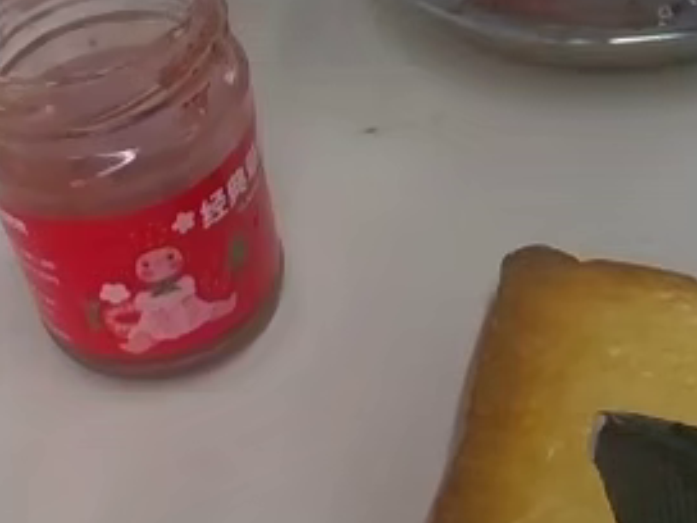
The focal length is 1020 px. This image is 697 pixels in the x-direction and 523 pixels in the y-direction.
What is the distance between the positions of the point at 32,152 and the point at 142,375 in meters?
0.062

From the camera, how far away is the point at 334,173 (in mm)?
271

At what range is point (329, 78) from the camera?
30.4cm

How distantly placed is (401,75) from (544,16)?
0.043 m

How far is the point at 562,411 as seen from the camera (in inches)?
7.01

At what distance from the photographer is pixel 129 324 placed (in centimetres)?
20.6

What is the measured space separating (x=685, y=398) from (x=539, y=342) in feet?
0.085

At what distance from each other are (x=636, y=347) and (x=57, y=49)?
11.6cm

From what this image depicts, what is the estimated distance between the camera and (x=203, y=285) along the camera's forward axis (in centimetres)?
20.6

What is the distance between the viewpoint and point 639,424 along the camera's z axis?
0.339 ft

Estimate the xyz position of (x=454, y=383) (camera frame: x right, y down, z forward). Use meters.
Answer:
(0.022, 0.026, 0.219)

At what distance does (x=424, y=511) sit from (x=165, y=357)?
6.3 centimetres

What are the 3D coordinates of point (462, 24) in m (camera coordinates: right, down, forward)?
(0.029, -0.063, 0.287)

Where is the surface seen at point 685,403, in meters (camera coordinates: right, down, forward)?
(0.055, 0.024, 0.178)

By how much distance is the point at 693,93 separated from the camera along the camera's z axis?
0.282 m

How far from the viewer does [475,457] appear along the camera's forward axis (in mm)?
173

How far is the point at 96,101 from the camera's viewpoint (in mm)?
175
